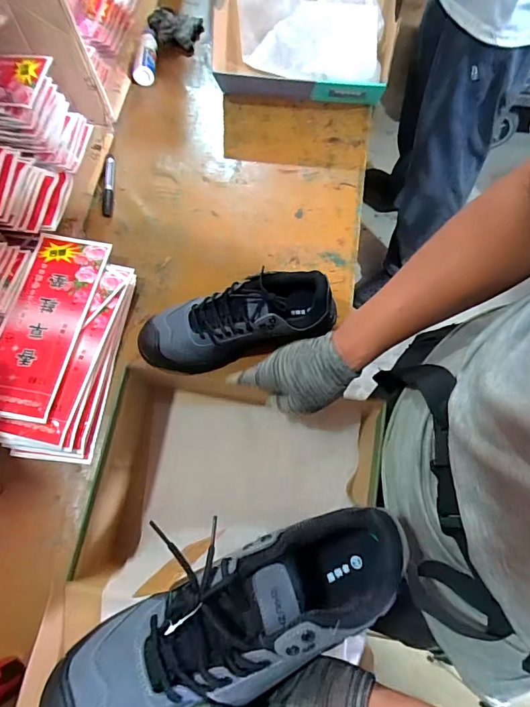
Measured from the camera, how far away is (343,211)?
2.614ft

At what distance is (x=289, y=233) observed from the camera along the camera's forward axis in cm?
78.2

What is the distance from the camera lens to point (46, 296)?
0.675m

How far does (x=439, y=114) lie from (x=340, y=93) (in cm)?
25.9

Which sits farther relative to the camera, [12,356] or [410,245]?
[410,245]

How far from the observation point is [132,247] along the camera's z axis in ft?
2.568

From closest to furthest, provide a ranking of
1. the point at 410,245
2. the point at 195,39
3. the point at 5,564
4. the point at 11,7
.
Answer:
1. the point at 5,564
2. the point at 11,7
3. the point at 195,39
4. the point at 410,245

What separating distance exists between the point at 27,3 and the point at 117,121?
23.5cm

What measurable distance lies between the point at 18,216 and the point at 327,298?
1.684 feet

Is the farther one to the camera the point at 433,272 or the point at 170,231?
the point at 170,231

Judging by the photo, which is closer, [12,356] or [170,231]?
[12,356]

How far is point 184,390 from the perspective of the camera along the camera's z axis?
62.7 centimetres

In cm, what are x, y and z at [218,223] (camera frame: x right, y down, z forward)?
(-8.6, -24.0, 80.3)

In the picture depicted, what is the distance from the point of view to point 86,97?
0.821 metres

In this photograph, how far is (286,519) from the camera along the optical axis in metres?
0.583

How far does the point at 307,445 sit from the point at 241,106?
703mm

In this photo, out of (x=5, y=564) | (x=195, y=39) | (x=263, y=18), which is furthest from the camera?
(x=195, y=39)

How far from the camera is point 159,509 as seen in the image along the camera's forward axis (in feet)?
1.884

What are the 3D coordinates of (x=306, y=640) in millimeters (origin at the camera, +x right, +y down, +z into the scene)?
(28, 193, 290)

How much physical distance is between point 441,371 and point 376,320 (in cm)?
8.2

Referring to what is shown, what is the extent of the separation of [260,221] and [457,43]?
524 millimetres

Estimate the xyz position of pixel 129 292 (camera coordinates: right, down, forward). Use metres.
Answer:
(-0.223, -0.101, 0.714)

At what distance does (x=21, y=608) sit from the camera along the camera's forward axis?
574mm
